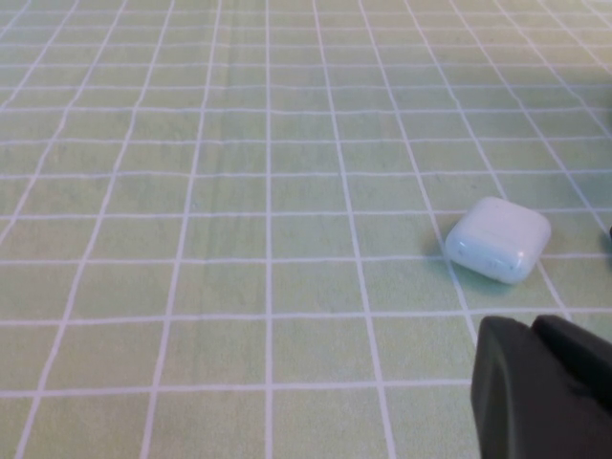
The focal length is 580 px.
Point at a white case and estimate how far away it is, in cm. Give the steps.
Position in the image: (497, 240)
Edge pixels: (459, 220), (539, 256)
Span in pixels = √((539 - 459)² + (256 - 220)²) = 88 px
Physical span ≈ 4.3 cm
Depth = focal length × physical span / span in pixels = 580 × 4.3 / 88 = 28.3 cm
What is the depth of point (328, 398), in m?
0.245
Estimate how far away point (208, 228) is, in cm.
32.7
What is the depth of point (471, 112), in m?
0.430
